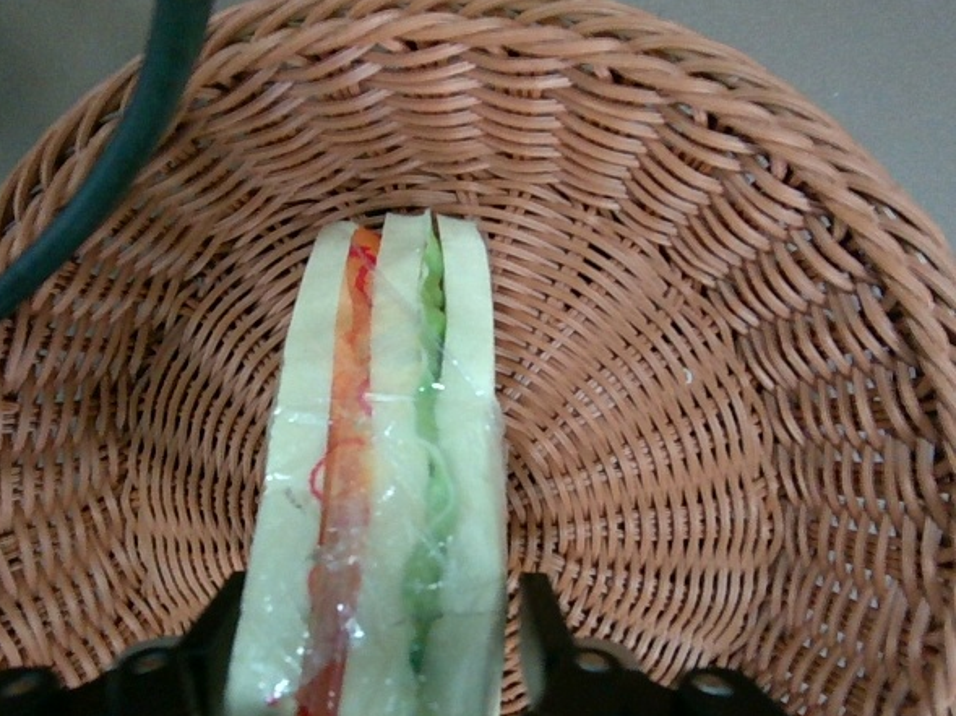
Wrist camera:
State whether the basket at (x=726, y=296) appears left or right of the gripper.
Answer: Right
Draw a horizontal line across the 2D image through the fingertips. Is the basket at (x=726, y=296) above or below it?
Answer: Above
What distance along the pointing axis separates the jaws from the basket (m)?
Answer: 0.029 m
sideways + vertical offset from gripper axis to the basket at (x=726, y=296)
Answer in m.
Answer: Right 0.094 m, up 0.077 m
